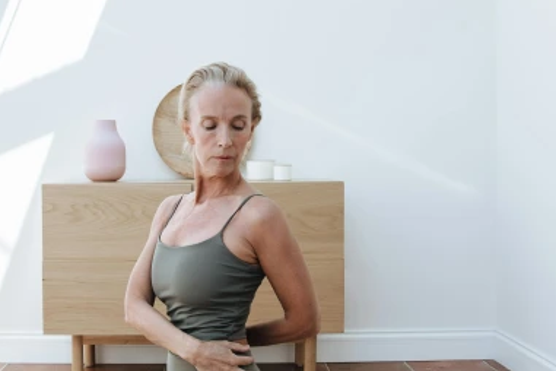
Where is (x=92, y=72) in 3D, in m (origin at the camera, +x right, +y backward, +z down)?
(-0.85, -3.51, -0.52)

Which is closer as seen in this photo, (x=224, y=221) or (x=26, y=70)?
(x=224, y=221)

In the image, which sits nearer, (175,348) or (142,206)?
(175,348)

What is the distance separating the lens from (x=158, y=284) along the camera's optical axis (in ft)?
6.67

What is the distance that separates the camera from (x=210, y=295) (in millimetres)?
1964

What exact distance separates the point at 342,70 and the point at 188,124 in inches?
67.5

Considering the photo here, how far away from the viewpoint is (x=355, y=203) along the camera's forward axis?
3.61 m

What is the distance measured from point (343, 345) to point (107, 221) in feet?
4.12

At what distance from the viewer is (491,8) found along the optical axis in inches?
144

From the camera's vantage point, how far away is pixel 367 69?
3.62m

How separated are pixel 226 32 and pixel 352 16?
22.4 inches

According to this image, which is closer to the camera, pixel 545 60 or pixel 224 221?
pixel 224 221

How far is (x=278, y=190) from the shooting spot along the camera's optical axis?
3192 mm

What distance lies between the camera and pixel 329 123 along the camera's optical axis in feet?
11.8

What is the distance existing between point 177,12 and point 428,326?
1.84m

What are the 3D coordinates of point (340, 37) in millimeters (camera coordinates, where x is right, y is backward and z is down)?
(277, -3605, -668)

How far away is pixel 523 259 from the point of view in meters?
3.41

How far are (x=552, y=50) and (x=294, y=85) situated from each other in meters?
1.07

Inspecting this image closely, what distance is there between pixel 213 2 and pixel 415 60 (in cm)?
95

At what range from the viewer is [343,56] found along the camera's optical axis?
3.60m

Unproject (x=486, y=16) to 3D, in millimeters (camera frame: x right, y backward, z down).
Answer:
(925, -3658, -754)
